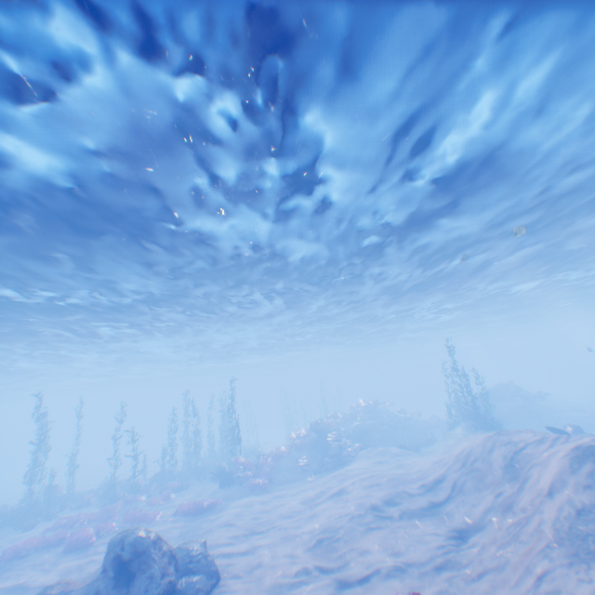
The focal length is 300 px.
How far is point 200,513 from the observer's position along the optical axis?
1753 cm

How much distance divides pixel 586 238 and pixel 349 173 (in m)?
18.2

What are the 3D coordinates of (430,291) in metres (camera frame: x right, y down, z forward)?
(11.25, -0.51, 25.09)

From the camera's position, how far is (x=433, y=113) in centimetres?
852

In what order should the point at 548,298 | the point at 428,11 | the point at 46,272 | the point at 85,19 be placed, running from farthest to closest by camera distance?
the point at 548,298
the point at 46,272
the point at 428,11
the point at 85,19

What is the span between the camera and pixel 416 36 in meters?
6.57

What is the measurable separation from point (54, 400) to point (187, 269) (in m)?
76.2

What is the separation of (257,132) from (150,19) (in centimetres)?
324

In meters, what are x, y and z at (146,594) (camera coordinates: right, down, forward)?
(-4.10, 8.06, 8.07)

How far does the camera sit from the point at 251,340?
34.5 m

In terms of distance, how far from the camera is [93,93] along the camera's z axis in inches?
269

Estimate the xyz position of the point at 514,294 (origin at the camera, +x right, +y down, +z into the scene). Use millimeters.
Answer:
(21697, -325, 29734)

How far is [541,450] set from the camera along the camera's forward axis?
10.2m

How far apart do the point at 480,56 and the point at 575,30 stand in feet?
6.79

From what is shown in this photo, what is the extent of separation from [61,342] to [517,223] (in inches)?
1334

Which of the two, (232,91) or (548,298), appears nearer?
(232,91)

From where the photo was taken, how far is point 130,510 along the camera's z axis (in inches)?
786

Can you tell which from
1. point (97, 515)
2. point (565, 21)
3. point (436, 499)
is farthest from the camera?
point (97, 515)

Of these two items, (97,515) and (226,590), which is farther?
(97,515)

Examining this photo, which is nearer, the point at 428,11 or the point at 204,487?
the point at 428,11

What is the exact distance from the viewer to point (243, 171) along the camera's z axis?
9.66 meters

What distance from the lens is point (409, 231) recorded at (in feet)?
48.5

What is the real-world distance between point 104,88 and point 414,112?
7.87 m
